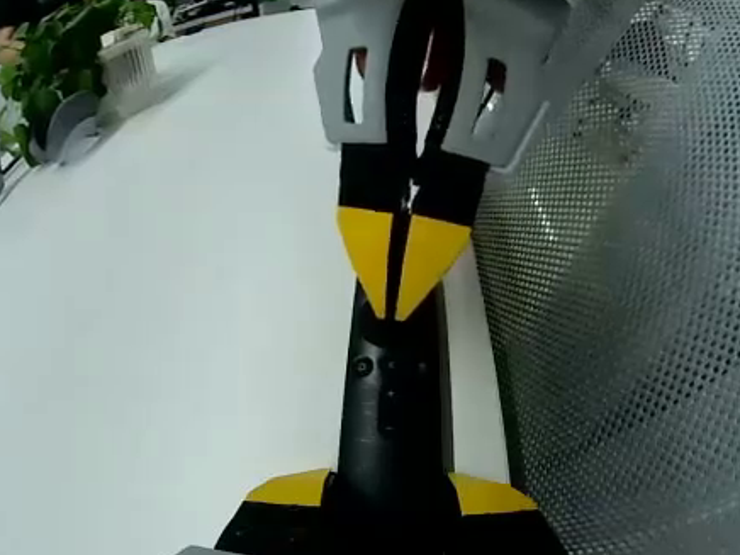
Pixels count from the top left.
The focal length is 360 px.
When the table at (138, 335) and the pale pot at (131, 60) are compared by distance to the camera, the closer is the table.
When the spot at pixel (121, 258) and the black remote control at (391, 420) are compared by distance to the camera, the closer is the black remote control at (391, 420).
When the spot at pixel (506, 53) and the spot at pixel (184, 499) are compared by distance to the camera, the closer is the spot at pixel (506, 53).
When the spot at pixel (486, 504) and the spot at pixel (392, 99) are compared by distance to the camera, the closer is the spot at pixel (486, 504).
